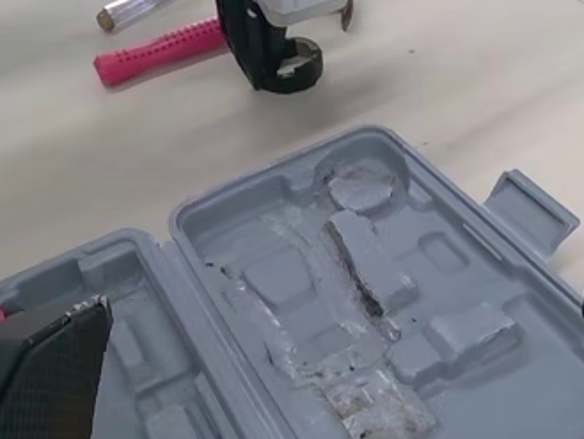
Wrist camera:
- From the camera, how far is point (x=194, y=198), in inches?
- 12.9 in
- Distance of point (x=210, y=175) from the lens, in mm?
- 369 mm
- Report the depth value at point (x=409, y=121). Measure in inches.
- 15.1 in
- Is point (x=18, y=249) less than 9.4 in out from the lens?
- no
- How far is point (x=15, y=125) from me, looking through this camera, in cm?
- 42.3 cm
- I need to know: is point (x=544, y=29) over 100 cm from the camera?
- no
